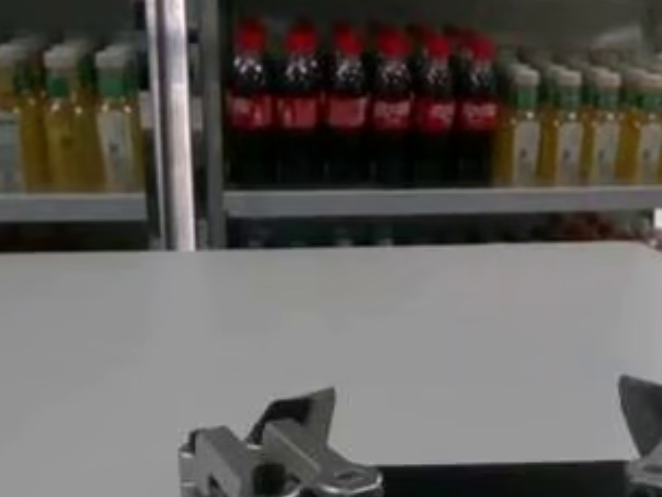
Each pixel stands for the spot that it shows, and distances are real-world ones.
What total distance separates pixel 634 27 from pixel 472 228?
58.8cm

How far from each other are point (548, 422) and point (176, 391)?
0.211 meters

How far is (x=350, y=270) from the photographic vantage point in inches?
24.00

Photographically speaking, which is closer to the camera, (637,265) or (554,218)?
(637,265)

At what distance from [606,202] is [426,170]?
31.6 centimetres

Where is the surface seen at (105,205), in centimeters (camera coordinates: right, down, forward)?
(-32.0, -6.4, 110.9)

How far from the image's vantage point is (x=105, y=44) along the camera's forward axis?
3.990 feet

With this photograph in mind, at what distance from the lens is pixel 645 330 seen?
1.596 ft

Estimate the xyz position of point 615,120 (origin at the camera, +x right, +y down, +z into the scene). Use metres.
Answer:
(0.479, -0.217, 1.136)

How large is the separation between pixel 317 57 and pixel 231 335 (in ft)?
2.361

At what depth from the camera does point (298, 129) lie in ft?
3.686

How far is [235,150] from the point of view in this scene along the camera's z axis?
1128mm

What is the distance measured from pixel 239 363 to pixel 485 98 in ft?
2.599

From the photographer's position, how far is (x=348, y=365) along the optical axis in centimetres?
45.2

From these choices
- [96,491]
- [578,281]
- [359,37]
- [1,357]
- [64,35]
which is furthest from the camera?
[64,35]

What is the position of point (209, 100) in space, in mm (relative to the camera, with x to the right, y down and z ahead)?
(-168, -213, 1068)

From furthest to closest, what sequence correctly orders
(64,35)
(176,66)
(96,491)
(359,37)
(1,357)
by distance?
(64,35)
(359,37)
(176,66)
(1,357)
(96,491)

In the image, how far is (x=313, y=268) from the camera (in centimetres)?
61.6

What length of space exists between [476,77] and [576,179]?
0.248m

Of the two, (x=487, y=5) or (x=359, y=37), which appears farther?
(x=487, y=5)

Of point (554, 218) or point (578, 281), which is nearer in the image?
point (578, 281)

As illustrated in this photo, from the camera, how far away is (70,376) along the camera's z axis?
449 millimetres

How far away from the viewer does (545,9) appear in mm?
1419
